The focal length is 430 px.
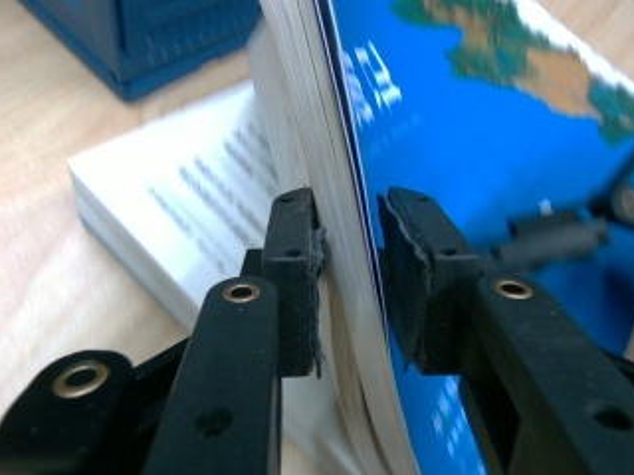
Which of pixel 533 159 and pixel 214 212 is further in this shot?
pixel 533 159

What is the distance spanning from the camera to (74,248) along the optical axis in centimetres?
14.4

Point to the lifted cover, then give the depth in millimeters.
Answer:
(498, 129), 178 millimeters

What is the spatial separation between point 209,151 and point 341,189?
0.209 ft

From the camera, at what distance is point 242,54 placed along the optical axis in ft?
0.673

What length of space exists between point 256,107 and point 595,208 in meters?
0.112

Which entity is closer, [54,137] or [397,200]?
[397,200]

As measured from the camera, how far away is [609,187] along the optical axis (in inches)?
4.69

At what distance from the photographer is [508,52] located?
0.665ft

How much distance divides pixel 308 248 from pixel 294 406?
1.79 inches

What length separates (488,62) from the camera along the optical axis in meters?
0.194

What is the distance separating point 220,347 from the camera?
0.063 meters

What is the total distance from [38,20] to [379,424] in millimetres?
206

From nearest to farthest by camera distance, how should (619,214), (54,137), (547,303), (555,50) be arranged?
(547,303)
(619,214)
(54,137)
(555,50)

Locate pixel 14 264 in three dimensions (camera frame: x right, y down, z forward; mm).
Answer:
(-96, 8, 136)

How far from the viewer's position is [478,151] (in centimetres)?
17.0

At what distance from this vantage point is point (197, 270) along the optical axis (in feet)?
0.402

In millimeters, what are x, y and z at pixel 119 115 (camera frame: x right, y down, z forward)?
(-79, -49, 171)
